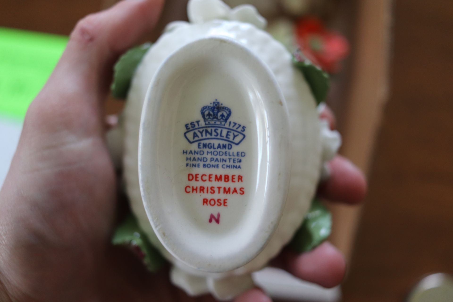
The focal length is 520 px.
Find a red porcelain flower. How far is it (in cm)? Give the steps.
Pixel: (320, 44)
Edges: (297, 22), (339, 62)
Apparent size = √((339 - 297)² + (62 - 22)²) = 58 px
Physical size ≈ 2.7 cm
Distance = focal length × physical size / apparent size = 520 × 2.7 / 58 = 24.2 cm
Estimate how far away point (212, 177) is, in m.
0.120
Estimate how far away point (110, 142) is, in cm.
14.1
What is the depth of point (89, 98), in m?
0.141
